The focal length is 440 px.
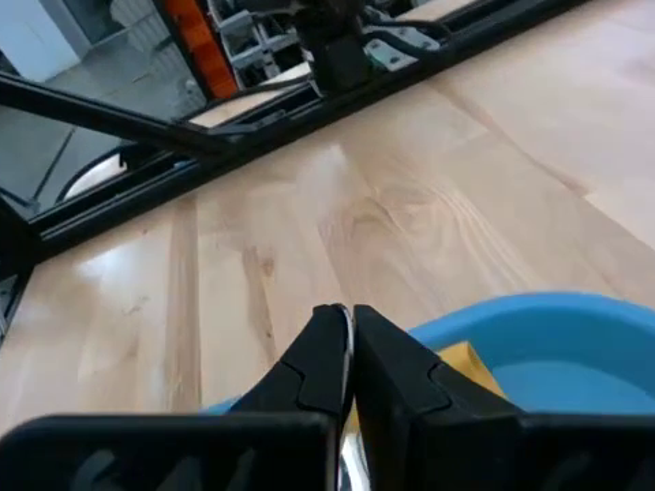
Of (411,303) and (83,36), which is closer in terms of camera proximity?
(411,303)

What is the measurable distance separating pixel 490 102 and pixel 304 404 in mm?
335

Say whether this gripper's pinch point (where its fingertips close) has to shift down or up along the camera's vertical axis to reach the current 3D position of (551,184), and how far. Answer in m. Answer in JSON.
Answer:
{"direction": "up", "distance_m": 0.054}

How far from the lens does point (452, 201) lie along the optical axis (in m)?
0.280

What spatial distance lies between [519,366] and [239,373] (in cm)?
14.1

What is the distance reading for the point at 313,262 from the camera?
0.931 ft

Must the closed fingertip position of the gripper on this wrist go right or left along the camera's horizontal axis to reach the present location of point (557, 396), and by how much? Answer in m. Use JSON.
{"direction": "right", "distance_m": 0.086}

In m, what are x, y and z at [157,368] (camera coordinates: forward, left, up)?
(0.263, 0.105, -0.076)

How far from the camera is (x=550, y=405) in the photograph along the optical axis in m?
0.175

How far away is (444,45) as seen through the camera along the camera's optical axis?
394 mm

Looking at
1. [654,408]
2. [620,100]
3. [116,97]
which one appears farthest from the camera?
[116,97]

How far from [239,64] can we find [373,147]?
1775 mm

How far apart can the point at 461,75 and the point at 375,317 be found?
1.135 ft

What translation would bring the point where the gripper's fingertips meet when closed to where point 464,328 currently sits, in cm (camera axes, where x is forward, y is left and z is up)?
(8.0, -5.4, -1.6)

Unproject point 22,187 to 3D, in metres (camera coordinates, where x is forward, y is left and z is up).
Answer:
(3.001, 2.199, 0.419)

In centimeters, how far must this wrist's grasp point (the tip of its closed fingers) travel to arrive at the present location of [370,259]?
16.0

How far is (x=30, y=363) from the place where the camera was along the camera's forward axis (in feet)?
1.016

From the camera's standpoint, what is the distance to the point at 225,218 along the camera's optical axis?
1.173 ft

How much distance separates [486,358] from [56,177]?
3.485 meters

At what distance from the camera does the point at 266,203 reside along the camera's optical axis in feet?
1.154

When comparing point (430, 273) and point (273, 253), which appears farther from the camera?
point (273, 253)

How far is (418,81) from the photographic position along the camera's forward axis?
1.321 feet

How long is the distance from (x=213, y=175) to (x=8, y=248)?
21.0 cm

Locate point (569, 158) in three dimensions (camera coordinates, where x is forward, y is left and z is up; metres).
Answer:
(0.270, -0.143, 0.052)

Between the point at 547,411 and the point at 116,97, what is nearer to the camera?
the point at 547,411

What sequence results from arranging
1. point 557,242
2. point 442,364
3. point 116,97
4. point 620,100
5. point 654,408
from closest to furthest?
1. point 442,364
2. point 654,408
3. point 557,242
4. point 620,100
5. point 116,97

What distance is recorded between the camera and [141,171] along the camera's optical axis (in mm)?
446
